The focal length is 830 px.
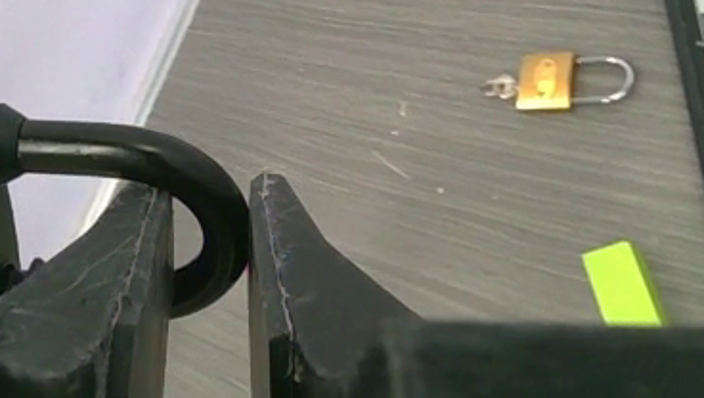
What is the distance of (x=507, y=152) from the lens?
1.722 feet

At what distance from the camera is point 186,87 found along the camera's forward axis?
27.12 inches

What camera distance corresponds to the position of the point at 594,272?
456 millimetres

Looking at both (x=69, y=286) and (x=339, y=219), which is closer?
(x=69, y=286)

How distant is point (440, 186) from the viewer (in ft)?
1.773

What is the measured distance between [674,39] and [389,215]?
0.197 m

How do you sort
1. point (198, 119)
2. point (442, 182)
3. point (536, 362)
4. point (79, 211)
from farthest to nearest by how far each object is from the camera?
1. point (79, 211)
2. point (198, 119)
3. point (442, 182)
4. point (536, 362)

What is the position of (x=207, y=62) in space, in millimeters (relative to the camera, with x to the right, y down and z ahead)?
(-123, -116, 686)

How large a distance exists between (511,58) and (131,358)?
0.494 metres

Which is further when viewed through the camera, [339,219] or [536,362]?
[339,219]

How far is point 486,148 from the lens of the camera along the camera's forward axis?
0.533 meters

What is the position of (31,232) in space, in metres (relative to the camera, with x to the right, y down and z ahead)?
(-0.285, 0.031, 0.710)

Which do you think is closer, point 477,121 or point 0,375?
point 0,375

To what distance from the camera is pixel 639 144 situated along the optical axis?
1.598 feet

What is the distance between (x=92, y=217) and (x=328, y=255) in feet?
2.134

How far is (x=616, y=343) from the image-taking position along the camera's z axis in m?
0.037

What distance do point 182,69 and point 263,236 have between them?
0.613 meters

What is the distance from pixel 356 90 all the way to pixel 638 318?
0.247 metres

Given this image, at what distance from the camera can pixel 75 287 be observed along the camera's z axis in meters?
0.090

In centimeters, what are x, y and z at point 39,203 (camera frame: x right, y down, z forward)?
(-27.9, 0.6, 71.1)

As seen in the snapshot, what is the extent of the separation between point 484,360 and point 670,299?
0.451m

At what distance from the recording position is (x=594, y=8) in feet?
1.722

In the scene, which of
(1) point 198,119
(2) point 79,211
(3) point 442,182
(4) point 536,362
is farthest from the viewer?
(2) point 79,211
